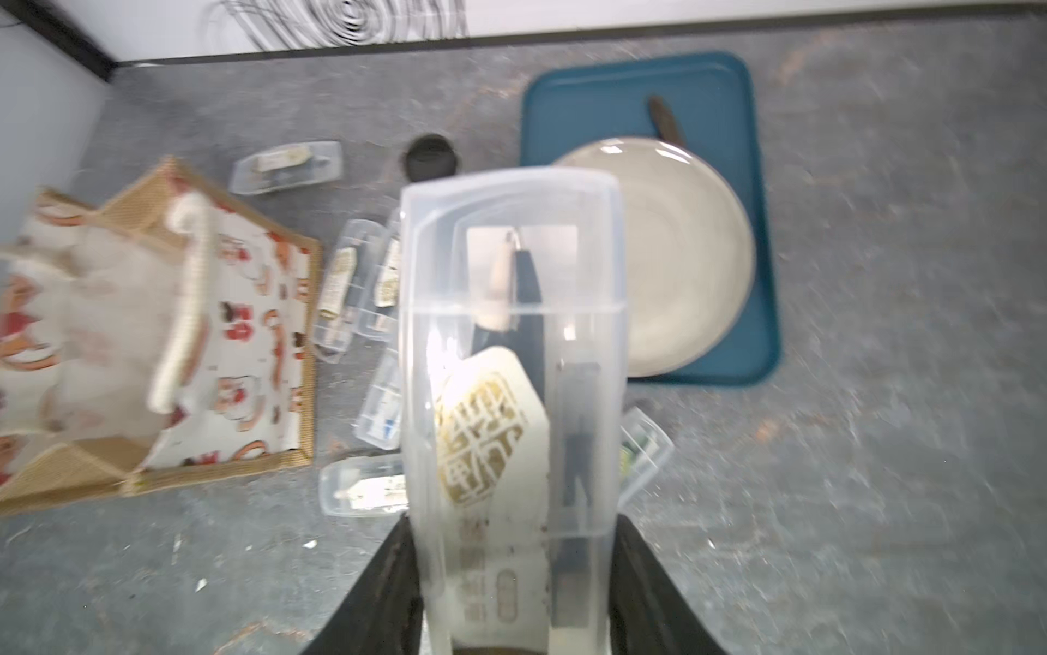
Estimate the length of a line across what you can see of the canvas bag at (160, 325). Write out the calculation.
Real span ≈ 20.9 cm
Edges: (160, 164), (160, 488)
Span in pixels = 488 - 164 = 324 px
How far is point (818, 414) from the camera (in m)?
0.29
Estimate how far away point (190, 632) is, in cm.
33.9
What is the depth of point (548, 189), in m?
0.07
